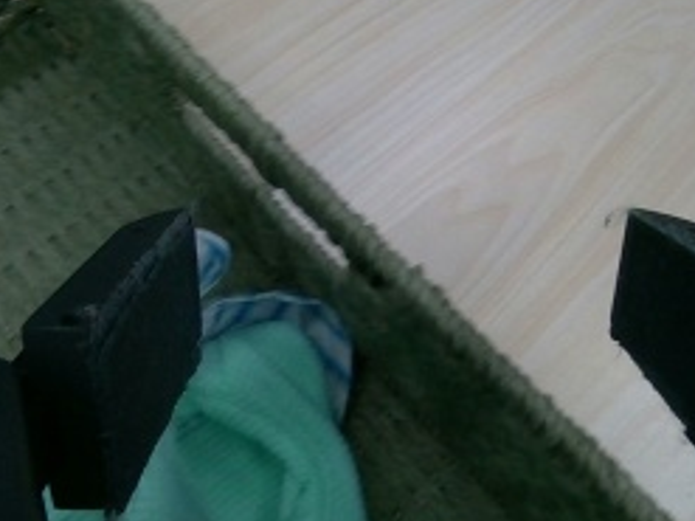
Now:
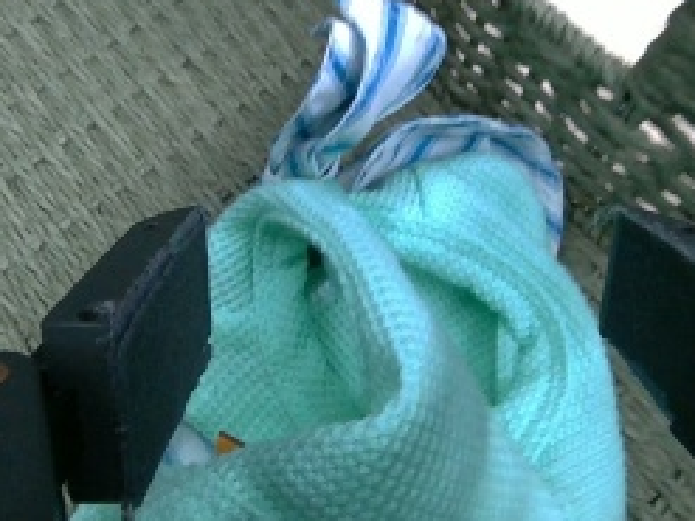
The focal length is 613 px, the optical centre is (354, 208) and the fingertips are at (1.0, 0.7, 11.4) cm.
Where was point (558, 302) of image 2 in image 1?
[323, 453]
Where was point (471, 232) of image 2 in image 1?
[258, 395]
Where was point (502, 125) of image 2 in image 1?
[295, 298]
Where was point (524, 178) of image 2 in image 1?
[311, 344]
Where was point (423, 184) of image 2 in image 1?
[224, 354]
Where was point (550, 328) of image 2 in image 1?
[318, 474]
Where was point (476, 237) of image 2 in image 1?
[263, 400]
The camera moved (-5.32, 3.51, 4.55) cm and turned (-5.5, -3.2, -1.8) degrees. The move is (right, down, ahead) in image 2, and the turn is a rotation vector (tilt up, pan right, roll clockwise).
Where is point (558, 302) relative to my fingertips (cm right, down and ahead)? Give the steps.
In image 1: (323, 453)
Lens distortion: small
Corrected for the turn = (323, 453) rotated by (5.5, 3.2, 1.8) degrees = (351, 386)
Disparity in x = 351 - 558 = -207 px
Pixels from centre = 351 - 354 = -3 px
Depth = (focal length × move right - pixels from centre × move ahead) / disparity = (613 × (-5.32) - (-3) × 4.55) / (-207) = (-3261.16 - (-13.65)) / (-207) = -3247.51 / (-207) = 15.7 cm
Right of the camera = (x - centre x) × depth / focal length = (558 - 354) × 15.7 / 613 = 5.2 cm
Down from the camera = (y - centre y) × depth / focal length = (302 - 208) × 15.7 / 613 = 2.4 cm
Offset = (right, down, depth) - fingertips = (5.2, 2.4, 15.7) - (1.0, 0.7, 11.4) = (4.2, 1.7, 4.3) cm
Between the fingers? no
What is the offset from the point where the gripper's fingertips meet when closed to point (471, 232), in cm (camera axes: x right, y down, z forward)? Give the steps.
In image 1: (258, 395)
Lens distortion: small
Corrected for the turn = (258, 395) rotated by (5.5, 3.2, 1.8) degrees = (290, 329)
Disparity in x = 290 - 471 = -181 px
Pixels from centre = 290 - 354 = -64 px
Depth = (focal length × move right - pixels from centre × move ahead) / disparity = (613 × (-5.32) - (-64) × 4.55) / (-181) = (-3261.16 - (-291.2)) / (-181) = -2969.96 / (-181) = 16.4 cm
Right of the camera = (x - centre x) × depth / focal length = (471 - 354) × 16.4 / 613 = 3.1 cm
Down from the camera = (y - centre y) × depth / focal length = (232 - 208) × 16.4 / 613 = 0.6 cm
Offset = (right, down, depth) - fingertips = (3.1, 0.6, 16.4) - (1.0, 0.7, 11.4) = (2.1, -0.1, 5.0) cm
Between the fingers? no
